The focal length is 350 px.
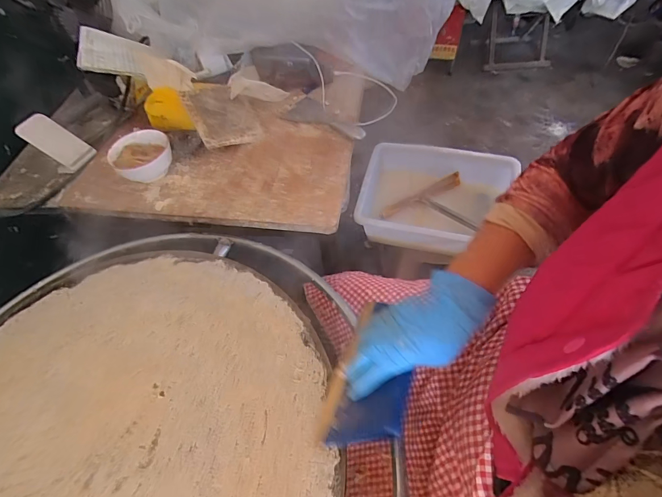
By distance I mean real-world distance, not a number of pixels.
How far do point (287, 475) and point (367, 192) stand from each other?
0.64m

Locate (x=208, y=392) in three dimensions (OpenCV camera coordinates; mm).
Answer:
(-158, 185, 453)

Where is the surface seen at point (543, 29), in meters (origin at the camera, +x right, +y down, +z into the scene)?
(1.040, -1.070, 1.722)

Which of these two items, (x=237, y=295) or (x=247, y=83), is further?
(x=247, y=83)

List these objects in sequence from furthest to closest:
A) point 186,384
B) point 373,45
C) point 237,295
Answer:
point 373,45
point 237,295
point 186,384

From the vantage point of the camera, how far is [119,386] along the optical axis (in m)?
0.46

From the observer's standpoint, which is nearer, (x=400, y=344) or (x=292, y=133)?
(x=400, y=344)

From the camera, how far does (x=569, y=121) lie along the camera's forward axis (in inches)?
59.20

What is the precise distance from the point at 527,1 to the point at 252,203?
1.53 meters

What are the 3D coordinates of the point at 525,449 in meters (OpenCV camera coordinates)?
(0.139, 0.144, 0.252)

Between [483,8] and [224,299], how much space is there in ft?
5.18

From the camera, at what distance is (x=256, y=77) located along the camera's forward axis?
2.969 feet

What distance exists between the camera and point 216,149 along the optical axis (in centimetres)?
74.4

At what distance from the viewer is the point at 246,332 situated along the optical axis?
49.6cm

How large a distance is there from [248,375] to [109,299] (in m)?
0.26

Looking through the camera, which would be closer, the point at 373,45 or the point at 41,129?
the point at 41,129

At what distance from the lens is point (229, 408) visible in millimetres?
440

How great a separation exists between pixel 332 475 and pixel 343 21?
87.9 cm

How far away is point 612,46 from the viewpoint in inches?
61.86

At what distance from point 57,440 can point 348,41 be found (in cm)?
93.2

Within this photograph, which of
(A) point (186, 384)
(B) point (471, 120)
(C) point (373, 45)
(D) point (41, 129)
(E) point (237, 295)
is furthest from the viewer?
(B) point (471, 120)

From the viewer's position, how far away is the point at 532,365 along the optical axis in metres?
0.19

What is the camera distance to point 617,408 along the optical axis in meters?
0.16
